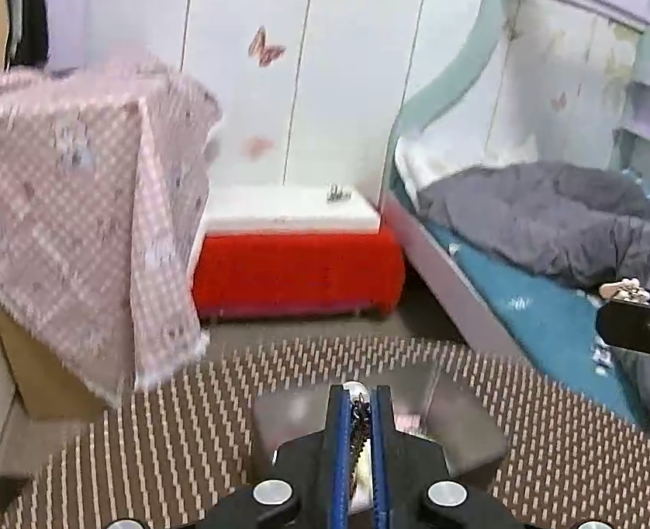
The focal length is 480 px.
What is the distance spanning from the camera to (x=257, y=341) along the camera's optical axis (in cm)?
151.3

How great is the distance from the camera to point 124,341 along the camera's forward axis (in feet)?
3.22

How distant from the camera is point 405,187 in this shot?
1.60 m

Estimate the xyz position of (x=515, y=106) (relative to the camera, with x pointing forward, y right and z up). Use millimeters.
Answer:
(1736, 749, 636)

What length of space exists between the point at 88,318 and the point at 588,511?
3.203ft

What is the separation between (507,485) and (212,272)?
4.011 ft

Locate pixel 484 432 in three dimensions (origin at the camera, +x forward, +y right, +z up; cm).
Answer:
(27.5, 9.9, -10.4)

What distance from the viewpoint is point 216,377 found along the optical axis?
0.39m

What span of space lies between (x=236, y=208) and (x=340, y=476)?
57.41 inches

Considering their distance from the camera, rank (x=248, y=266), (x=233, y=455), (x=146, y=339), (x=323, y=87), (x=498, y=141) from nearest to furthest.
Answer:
(x=233, y=455)
(x=146, y=339)
(x=248, y=266)
(x=323, y=87)
(x=498, y=141)

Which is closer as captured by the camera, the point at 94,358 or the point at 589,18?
the point at 94,358

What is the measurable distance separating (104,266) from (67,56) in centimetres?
81.3

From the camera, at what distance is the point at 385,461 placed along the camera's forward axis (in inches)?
3.42

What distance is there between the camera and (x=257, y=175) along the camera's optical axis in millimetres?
1686

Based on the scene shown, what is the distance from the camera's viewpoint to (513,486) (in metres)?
0.31

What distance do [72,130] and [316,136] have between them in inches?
38.94

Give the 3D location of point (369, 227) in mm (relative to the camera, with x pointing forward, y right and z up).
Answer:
(1518, 141, 119)

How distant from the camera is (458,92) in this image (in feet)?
5.41

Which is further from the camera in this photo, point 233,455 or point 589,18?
point 589,18

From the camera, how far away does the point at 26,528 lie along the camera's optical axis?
0.23 metres

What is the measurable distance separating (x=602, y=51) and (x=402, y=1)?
93.9 centimetres

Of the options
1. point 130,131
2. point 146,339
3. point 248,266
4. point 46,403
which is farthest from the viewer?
point 248,266

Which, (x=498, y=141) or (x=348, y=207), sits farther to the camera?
(x=498, y=141)
